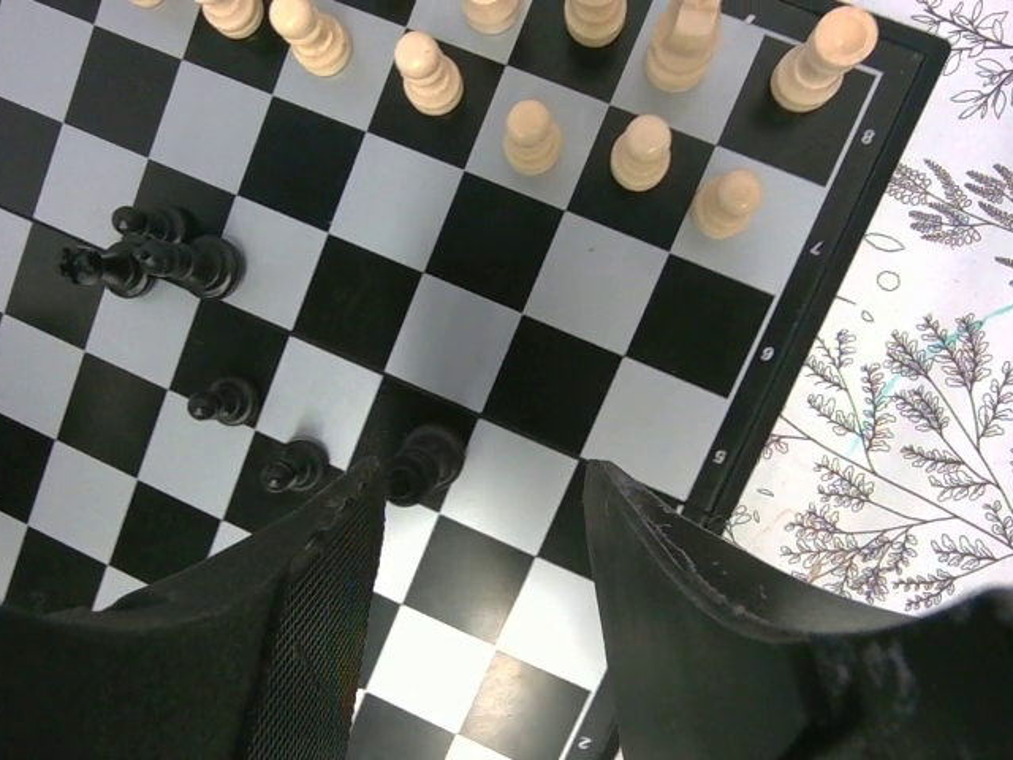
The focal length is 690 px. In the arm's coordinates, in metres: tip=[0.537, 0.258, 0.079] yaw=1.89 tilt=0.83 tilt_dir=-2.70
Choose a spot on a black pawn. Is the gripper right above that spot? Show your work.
Black pawn: at (429, 458)
Where the gripper would land: (512, 439)
Gap right in the image ≈ -0.024 m
Gap up in the image ≈ -0.005 m
Image right, in the arm's axes = (cos(yaw), sin(yaw)) = (cos(1.89), sin(1.89)) = (-0.314, 0.949)
Image up, in the arm's axes = (-sin(yaw), cos(yaw)) = (-0.949, -0.314)
Move = gap right * image right + gap up * image up = -0.024 * (-0.314, 0.949) + (-0.005) * (-0.949, -0.314) = (0.012, -0.021) m
Goal = tip + move = (0.537, 0.258) + (0.012, -0.021) = (0.549, 0.237) m
Length of the move = sqrt(0.012^2 + (-0.021)^2) = 0.024 m
Lined up (within 0.02 m)? 0.024 >= 0.02, so no
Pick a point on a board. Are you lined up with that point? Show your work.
Board: at (499, 304)
Where the gripper would land: (512, 439)
Gap right in the image ≈ -0.004 m
Gap up in the image ≈ 0.039 m
Image right, in the arm's axes = (cos(yaw), sin(yaw)) = (cos(1.89), sin(1.89)) = (-0.314, 0.949)
Image up, in the arm's axes = (-sin(yaw), cos(yaw)) = (-0.949, -0.314)
Move = gap right * image right + gap up * image up = -0.004 * (-0.314, 0.949) + 0.039 * (-0.949, -0.314) = (-0.036, -0.016) m
Goal = tip + move = (0.537, 0.258) + (-0.036, -0.016) = (0.501, 0.242) m
Length of the move = sqrt((-0.036)^2 + (-0.016)^2) = 0.039 m
Lined up (within 0.02 m)? 0.039 >= 0.02, so no
